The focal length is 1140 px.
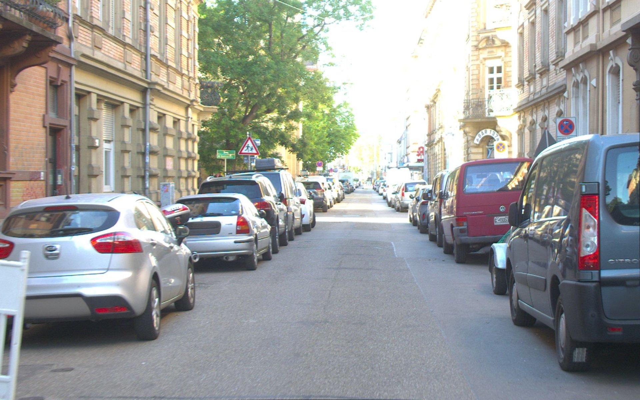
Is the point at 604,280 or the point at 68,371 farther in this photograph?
the point at 68,371

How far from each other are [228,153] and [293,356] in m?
47.2

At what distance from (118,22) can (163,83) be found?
4226 mm

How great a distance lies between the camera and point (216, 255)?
19494mm

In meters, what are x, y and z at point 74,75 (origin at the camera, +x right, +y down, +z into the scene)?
(-5.17, -2.54, 24.27)

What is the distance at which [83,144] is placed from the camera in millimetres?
24742

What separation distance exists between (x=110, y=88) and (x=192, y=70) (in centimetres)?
1152

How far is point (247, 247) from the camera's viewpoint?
19460 mm

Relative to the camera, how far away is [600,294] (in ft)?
27.9

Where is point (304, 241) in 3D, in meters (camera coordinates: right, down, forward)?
(-0.33, 1.13, 28.83)

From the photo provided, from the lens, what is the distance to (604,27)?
2722 centimetres

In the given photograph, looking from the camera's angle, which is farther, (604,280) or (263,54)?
(263,54)

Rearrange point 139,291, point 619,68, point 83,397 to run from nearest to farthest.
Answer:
point 83,397 < point 139,291 < point 619,68

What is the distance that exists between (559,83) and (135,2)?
13051 mm

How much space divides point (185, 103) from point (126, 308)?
2732 cm

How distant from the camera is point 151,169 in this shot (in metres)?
32.6

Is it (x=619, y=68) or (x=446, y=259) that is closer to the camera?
(x=446, y=259)

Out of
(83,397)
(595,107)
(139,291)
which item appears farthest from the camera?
(595,107)

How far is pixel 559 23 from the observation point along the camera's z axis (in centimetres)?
3469

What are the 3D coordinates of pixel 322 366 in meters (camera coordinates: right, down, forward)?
(0.04, 1.40, 9.41)

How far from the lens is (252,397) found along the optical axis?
8.15 metres

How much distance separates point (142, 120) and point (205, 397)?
23.6 meters

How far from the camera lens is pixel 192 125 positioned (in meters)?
39.2
